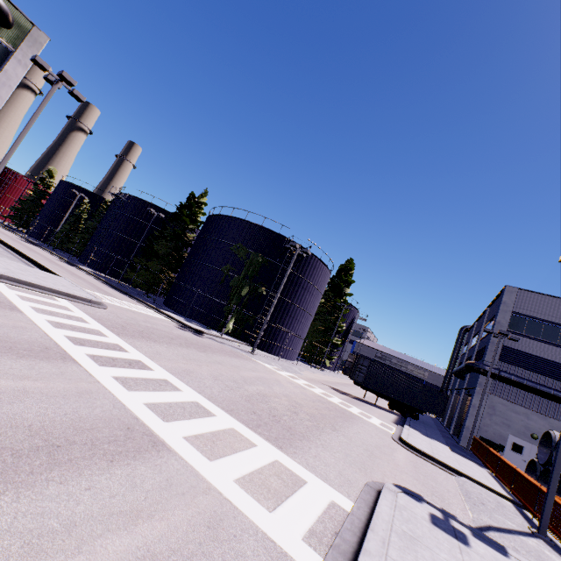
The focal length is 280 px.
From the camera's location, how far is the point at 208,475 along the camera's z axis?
482 centimetres

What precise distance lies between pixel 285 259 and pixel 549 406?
2579 centimetres

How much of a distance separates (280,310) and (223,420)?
908 inches

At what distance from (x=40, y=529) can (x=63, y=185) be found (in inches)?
2640

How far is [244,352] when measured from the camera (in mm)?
22609

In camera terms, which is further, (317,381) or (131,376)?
(317,381)

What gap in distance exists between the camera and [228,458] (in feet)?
18.5

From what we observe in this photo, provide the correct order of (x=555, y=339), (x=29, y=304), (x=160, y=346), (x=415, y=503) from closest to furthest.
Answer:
(x=415, y=503) < (x=29, y=304) < (x=160, y=346) < (x=555, y=339)

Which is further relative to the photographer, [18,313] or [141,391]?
[18,313]

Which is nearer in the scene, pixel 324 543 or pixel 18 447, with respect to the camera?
pixel 18 447

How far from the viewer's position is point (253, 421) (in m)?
8.38

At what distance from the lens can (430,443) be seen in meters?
17.0

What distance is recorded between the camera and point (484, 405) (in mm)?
24141

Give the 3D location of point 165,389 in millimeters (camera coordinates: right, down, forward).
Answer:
(-3196, 3026, 7777)

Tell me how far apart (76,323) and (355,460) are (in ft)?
35.3

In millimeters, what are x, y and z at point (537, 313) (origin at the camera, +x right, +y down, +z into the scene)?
(22872, 2922, 24938)

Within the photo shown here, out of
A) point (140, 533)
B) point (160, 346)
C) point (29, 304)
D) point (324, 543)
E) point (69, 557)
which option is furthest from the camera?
point (160, 346)

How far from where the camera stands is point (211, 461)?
5.29 metres

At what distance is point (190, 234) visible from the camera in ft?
145

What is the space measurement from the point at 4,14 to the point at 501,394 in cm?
4555

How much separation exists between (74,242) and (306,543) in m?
56.7

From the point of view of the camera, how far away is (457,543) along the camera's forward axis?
18.8 ft

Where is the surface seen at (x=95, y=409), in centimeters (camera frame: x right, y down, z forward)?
(-348, 244, 529)
